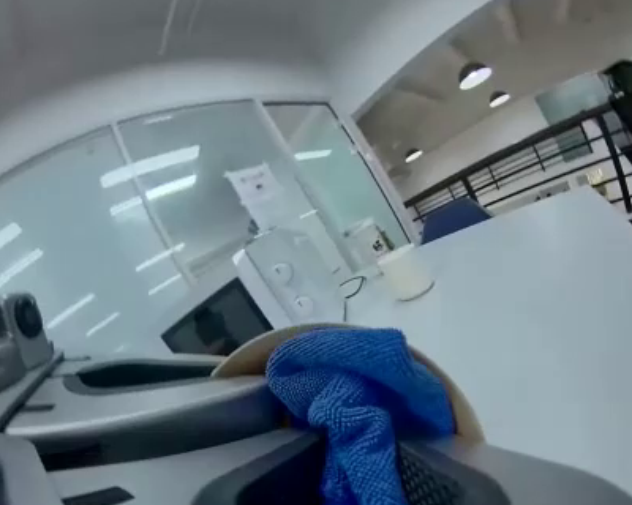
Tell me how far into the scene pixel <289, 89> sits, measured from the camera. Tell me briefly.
Depth: 2.05 m.
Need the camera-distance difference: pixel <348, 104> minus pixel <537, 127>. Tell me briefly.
Estimated -0.59 m.
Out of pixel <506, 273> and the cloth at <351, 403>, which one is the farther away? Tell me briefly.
It would be pixel <506, 273>.
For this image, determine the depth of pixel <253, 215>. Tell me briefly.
Its depth is about 1.53 m.
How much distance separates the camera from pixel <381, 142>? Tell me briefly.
It's about 4.36 m away.
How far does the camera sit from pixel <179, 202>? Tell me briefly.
It's 1.34 m away.
